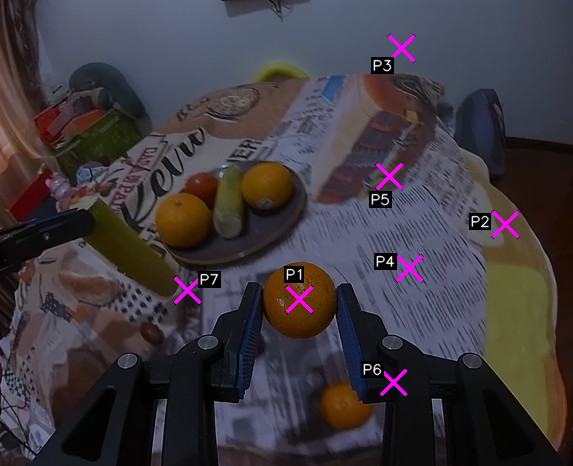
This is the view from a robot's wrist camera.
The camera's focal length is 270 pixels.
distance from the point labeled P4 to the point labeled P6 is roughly 7.8in
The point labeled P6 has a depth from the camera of 2.5in.
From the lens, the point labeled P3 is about 39.6in away.
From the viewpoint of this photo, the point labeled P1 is 4.1in away.
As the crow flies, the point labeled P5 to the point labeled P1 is 11.1in.
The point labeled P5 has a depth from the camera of 13.1in.
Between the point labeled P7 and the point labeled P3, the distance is 54.3in.
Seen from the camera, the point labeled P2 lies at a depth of 10.0in.
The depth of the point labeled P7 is 10.8in.
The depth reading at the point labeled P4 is 9.5in.
